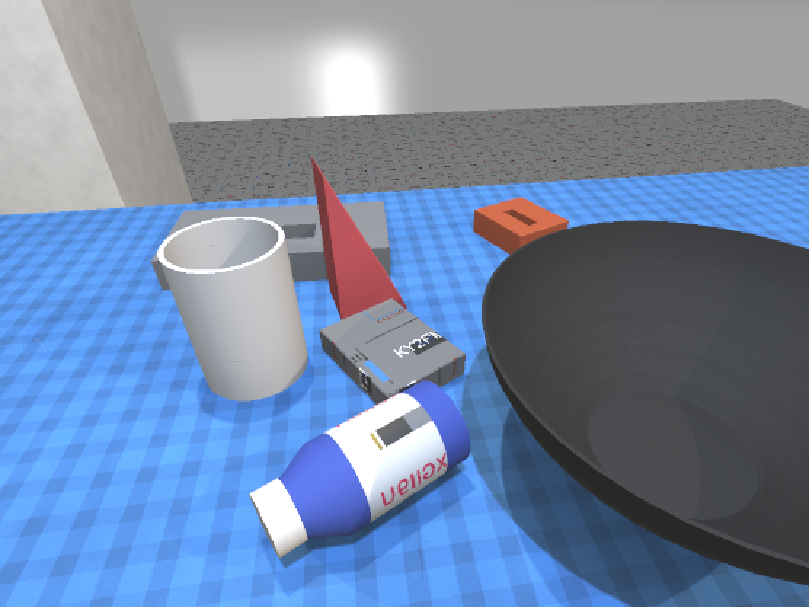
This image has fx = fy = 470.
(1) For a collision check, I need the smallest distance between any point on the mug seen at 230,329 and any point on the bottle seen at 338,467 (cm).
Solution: 7.2 cm
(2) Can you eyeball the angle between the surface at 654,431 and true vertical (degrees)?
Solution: 90°
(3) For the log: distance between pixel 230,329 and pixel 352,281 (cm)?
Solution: 10.4 cm
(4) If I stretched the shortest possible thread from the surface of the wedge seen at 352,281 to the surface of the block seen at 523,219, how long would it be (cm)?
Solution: 11.5 cm
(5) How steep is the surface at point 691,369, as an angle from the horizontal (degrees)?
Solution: 42°
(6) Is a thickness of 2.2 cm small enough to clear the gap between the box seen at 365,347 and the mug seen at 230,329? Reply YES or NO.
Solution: NO
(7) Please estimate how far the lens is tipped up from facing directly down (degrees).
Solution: 55°
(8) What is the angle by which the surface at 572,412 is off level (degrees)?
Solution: 41°
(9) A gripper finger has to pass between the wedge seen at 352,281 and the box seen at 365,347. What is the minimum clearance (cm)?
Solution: 0.8 cm
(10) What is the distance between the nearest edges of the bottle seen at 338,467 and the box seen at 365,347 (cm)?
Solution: 1.3 cm
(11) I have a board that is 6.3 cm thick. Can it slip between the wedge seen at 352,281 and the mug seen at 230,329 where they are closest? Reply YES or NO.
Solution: NO
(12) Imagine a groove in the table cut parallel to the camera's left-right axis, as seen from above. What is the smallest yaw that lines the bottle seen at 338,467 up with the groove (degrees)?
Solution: 35°
